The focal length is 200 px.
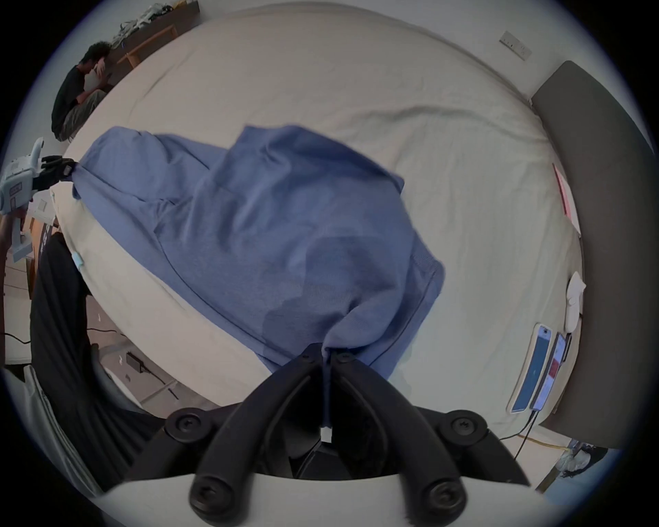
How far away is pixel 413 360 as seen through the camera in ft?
0.534

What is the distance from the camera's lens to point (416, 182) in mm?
190

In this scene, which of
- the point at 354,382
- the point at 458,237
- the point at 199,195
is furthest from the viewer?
the point at 458,237

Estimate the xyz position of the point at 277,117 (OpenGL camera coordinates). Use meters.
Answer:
(-0.064, 0.180, -0.191)

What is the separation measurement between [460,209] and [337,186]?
0.148 metres

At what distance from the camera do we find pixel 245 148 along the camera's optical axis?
169 millimetres

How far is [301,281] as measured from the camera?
15.7 cm

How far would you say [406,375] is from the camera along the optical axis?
160 mm

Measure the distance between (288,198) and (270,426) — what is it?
0.168 m

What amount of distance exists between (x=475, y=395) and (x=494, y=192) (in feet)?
0.907

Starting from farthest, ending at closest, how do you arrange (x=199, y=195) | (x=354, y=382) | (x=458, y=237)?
1. (x=458, y=237)
2. (x=199, y=195)
3. (x=354, y=382)

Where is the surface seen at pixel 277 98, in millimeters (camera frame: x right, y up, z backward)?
(-72, 227, -197)

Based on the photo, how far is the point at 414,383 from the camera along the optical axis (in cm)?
16.0

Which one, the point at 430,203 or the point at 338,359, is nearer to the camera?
the point at 338,359

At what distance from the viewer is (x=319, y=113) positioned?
19.6cm

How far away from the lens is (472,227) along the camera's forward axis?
189 mm

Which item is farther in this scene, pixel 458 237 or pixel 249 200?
pixel 458 237

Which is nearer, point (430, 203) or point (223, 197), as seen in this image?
point (223, 197)

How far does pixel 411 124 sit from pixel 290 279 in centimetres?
25.4

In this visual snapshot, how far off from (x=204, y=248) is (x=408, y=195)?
8.23 inches

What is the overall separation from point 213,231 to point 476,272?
0.277 m

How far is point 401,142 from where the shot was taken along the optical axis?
0.650 ft

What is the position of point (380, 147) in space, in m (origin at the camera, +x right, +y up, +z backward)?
(0.058, 0.135, -0.194)
